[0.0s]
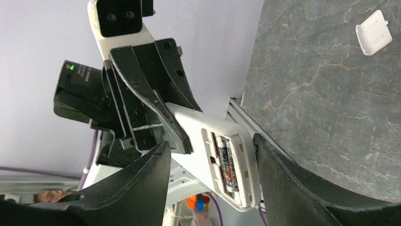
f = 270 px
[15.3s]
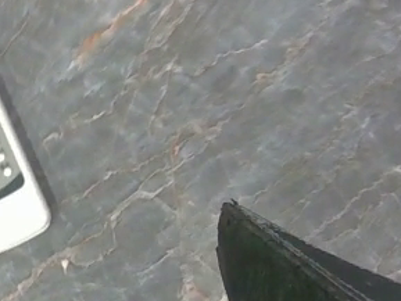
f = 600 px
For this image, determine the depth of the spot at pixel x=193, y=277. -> 35.3 centimetres
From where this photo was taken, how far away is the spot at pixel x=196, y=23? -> 38.7 centimetres
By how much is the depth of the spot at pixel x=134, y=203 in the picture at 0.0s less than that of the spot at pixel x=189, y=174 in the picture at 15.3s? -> 28.1 centimetres
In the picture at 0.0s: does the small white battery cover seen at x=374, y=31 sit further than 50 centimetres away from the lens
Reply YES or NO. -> NO
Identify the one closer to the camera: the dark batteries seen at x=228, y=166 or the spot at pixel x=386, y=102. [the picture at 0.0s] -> the dark batteries seen at x=228, y=166
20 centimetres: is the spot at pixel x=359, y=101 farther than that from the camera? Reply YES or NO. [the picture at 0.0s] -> YES
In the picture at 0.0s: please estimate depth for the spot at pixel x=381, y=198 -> 29.6 centimetres
